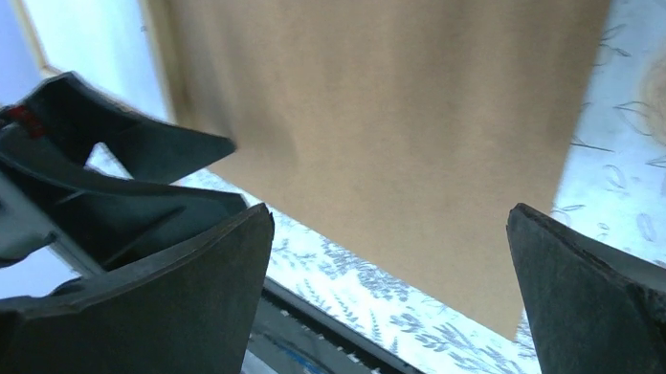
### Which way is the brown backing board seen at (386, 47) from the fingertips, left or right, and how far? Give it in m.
left by 0.002 metres

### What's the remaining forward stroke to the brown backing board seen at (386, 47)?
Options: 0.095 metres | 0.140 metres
0.095 metres

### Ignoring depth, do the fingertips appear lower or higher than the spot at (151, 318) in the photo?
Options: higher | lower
higher

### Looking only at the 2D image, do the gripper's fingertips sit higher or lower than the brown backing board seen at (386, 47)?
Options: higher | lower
lower

